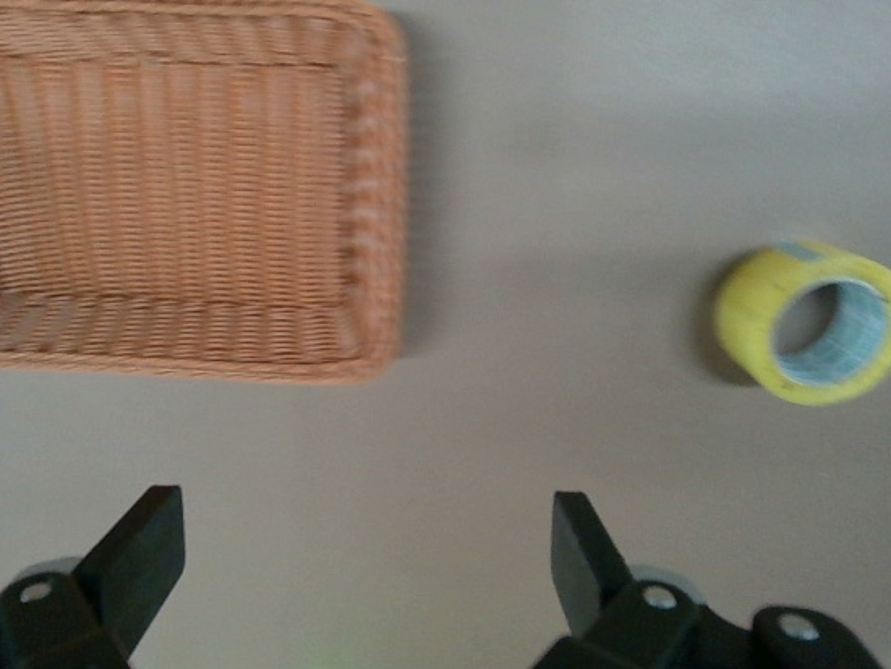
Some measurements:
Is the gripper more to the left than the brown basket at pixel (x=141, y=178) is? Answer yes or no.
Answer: no
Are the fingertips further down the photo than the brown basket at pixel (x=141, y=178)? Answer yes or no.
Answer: yes
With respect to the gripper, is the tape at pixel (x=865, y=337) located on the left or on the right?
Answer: right
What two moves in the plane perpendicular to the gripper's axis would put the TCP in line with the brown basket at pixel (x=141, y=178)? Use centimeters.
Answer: 18.1 to the left, then 11.4 up
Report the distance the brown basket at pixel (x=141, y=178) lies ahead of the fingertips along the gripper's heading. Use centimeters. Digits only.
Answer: 29.5
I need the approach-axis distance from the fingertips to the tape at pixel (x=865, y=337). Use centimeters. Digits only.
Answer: 28.5
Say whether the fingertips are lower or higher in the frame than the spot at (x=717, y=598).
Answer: higher
